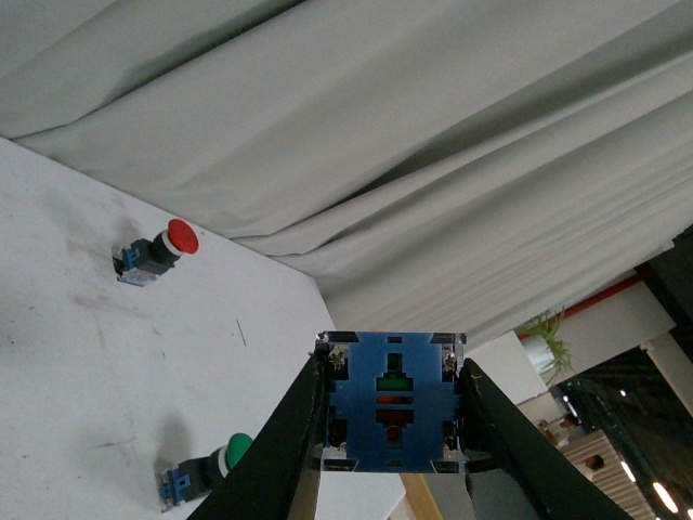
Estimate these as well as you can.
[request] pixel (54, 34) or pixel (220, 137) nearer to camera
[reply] pixel (54, 34)
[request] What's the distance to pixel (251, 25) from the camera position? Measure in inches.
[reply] 13.5
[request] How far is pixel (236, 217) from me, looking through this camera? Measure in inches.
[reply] 24.3
